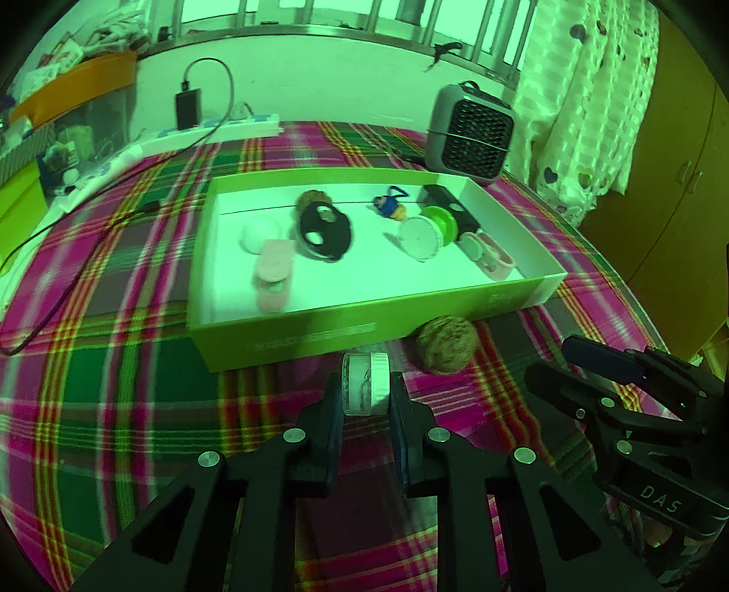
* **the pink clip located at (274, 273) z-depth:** 0.132 m
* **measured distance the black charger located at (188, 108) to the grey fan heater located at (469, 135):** 0.408 m
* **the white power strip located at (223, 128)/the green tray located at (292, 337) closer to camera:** the green tray
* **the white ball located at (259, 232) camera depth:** 0.162 m
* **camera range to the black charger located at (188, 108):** 0.280 m
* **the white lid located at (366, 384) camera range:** 0.104 m
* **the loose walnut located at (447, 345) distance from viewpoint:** 0.127 m
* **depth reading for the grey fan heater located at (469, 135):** 0.279 m
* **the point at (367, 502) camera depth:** 0.096 m
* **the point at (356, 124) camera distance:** 0.469 m
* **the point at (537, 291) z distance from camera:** 0.172 m
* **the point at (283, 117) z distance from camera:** 0.482 m
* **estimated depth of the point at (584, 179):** 0.592 m
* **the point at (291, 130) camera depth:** 0.389 m
